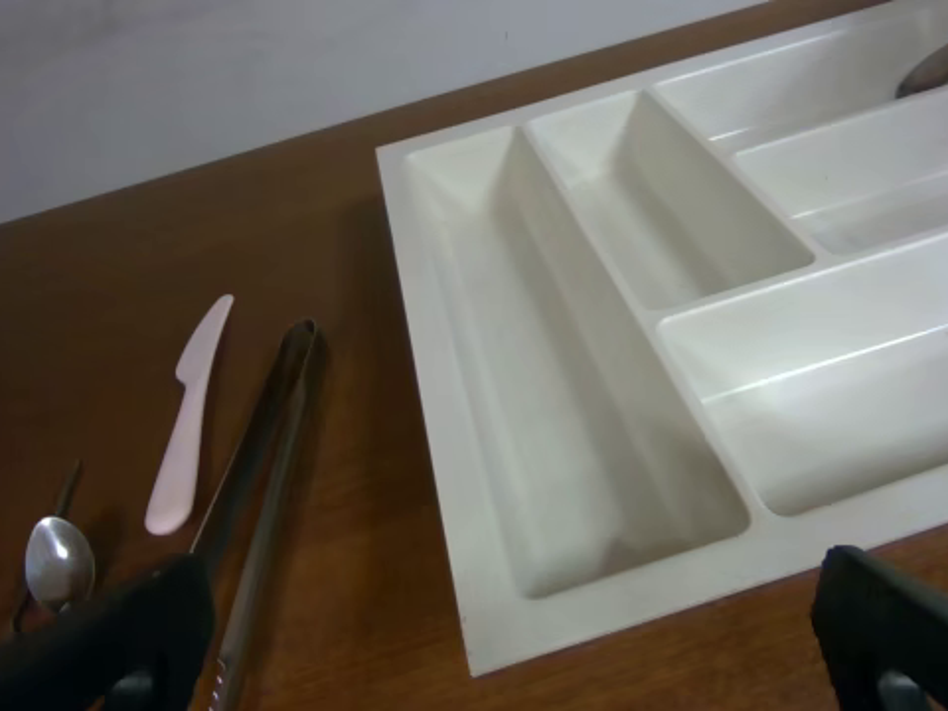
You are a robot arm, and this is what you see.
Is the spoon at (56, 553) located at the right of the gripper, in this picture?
no
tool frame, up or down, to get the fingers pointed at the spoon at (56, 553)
For pointing at the spoon at (56, 553), the required vertical shift in the gripper's own frame is down.
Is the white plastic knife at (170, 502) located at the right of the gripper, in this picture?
no
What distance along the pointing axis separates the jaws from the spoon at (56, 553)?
I'd say 127 millimeters.
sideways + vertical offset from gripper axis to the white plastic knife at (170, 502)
It's 159 millimeters left and 117 millimeters down in the gripper's frame.
